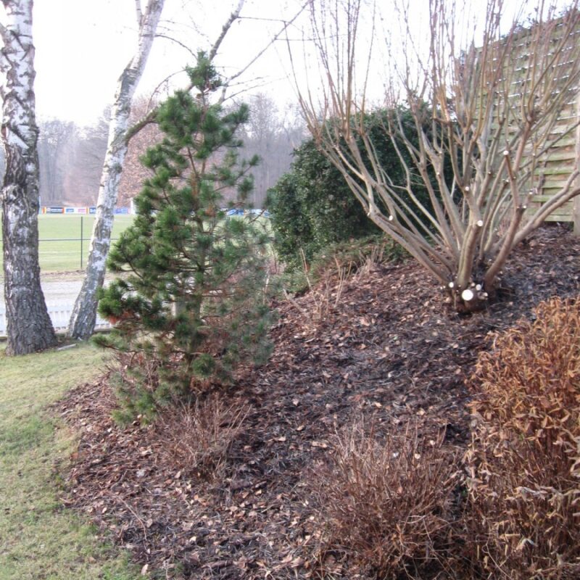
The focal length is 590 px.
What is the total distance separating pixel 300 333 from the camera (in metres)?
5.58

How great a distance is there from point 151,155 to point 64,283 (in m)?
13.2

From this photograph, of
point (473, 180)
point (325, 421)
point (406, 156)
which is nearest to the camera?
point (325, 421)

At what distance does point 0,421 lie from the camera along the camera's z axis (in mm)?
5215

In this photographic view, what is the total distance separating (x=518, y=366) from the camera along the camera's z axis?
268cm

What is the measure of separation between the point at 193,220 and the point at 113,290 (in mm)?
781

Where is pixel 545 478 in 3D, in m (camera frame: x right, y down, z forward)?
(1.10, 0.81, 2.52)

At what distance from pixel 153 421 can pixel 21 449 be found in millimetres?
1209

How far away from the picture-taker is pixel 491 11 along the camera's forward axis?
4.35 meters

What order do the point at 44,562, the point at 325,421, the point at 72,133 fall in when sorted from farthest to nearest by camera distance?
the point at 72,133, the point at 325,421, the point at 44,562

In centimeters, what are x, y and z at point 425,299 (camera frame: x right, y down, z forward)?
(127, 9, 550)

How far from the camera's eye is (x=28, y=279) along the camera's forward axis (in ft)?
24.3

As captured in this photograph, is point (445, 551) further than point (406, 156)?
No

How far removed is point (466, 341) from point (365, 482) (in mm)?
2147

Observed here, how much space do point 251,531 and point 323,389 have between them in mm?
1427

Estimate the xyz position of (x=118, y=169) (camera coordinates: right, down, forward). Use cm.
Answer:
(-230, -162, 786)

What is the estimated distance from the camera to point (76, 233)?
32531mm

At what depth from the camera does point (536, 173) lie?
7.15 m

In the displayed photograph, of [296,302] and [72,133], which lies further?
[72,133]

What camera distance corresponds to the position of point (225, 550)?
320 centimetres

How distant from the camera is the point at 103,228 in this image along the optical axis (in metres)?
7.90

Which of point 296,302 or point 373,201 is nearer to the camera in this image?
point 373,201

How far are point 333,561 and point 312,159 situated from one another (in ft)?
18.6
